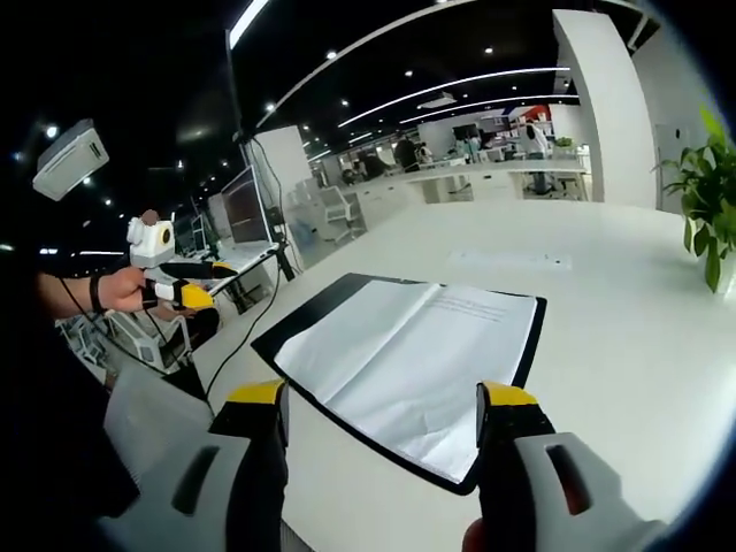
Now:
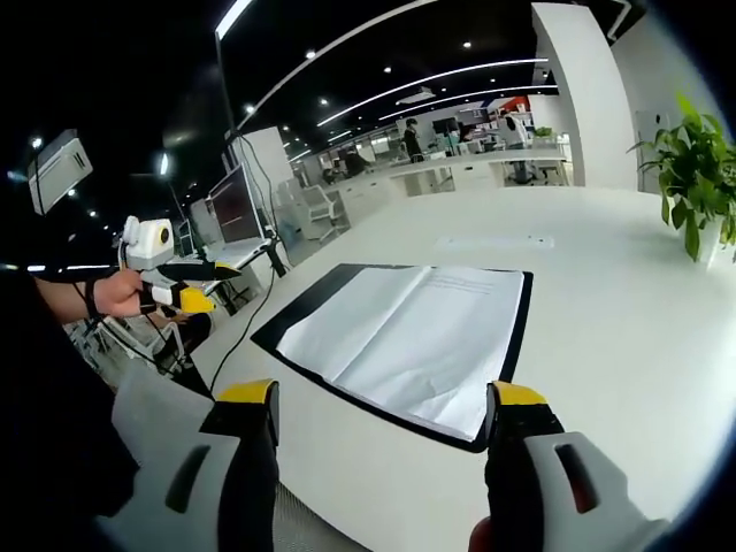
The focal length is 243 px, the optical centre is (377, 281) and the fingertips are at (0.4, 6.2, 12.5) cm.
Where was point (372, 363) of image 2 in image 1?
[368, 387]
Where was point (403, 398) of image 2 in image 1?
[394, 430]
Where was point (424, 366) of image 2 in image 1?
[421, 397]
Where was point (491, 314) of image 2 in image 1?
[499, 343]
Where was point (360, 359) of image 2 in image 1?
[357, 381]
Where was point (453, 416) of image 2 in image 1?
[442, 457]
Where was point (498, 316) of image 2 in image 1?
[506, 346]
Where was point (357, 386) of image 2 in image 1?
[349, 412]
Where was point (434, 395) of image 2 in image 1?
[425, 432]
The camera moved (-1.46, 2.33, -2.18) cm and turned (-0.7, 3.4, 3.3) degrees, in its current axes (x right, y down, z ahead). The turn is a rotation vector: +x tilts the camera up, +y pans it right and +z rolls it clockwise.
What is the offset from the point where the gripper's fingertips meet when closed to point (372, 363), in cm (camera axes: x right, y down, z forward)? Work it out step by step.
In image 1: (368, 387)
Lens distortion: too large to triangulate
Depth ≈ 30.5 cm
Right of the camera ≈ -0.7 cm
Down from the camera ≈ 10.8 cm
Offset = (right, down, depth) − fingertips = (-0.7, 10.8, 30.5) − (0.4, 6.2, 12.5) = (-1.1, 4.6, 18.0) cm
Between the fingers? no
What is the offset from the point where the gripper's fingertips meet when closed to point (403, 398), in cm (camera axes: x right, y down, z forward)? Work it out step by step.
In image 1: (394, 430)
Lens distortion: too large to triangulate
Depth ≈ 24.1 cm
Right of the camera ≈ 2.8 cm
Down from the camera ≈ 12.7 cm
Offset = (right, down, depth) − fingertips = (2.8, 12.7, 24.1) − (0.4, 6.2, 12.5) = (2.4, 6.5, 11.6) cm
Between the fingers? no
